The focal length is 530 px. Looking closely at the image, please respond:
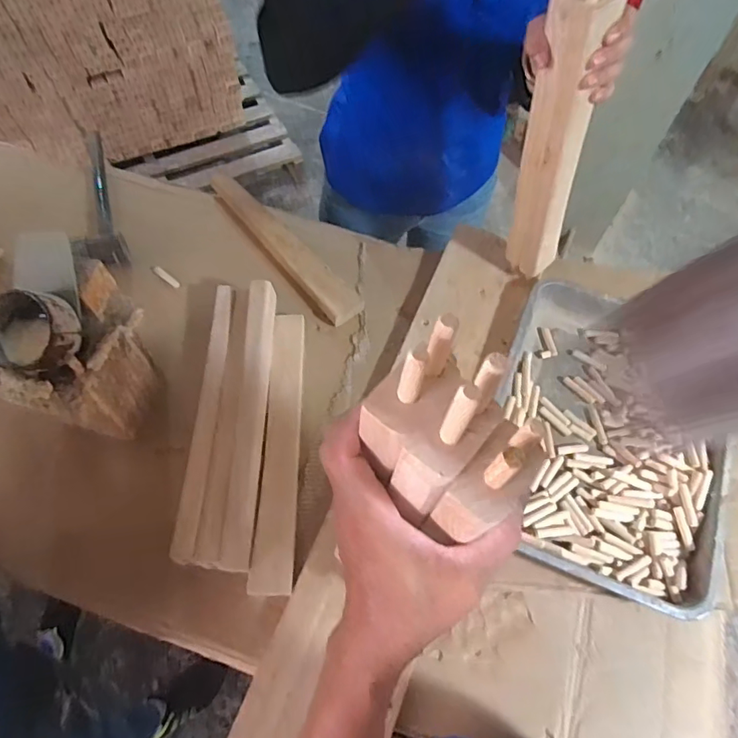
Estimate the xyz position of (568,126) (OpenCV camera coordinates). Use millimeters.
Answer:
(208, -254, 560)

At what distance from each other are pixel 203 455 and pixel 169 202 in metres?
0.469

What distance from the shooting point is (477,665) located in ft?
1.913

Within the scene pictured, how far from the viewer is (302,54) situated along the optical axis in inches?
23.52

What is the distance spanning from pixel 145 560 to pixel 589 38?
0.699 m

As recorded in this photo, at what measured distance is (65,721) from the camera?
0.688m

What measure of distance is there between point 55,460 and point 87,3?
1.383 metres

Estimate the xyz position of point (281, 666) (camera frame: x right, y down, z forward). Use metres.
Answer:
(-0.092, 0.311, 0.548)

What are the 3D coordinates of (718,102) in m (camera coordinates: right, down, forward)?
(1.452, -1.108, 2.232)

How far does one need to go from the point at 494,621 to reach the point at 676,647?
20.3 centimetres

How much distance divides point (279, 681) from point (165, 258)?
61.2 cm

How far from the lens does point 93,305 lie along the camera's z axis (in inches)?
23.26

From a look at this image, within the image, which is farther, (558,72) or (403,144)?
(403,144)

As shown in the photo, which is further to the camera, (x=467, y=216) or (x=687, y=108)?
(x=687, y=108)

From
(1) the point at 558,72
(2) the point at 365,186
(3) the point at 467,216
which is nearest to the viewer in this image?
(1) the point at 558,72

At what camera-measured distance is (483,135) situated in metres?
0.834

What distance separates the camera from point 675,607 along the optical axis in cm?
57.0

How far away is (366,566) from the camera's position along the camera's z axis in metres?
0.296

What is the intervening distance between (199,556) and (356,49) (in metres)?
0.605

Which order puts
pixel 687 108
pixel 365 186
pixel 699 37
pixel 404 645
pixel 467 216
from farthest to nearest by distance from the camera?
pixel 687 108, pixel 699 37, pixel 467 216, pixel 365 186, pixel 404 645

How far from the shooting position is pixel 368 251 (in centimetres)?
86.0

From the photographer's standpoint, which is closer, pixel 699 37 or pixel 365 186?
pixel 365 186

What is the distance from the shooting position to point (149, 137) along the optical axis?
5.941 feet
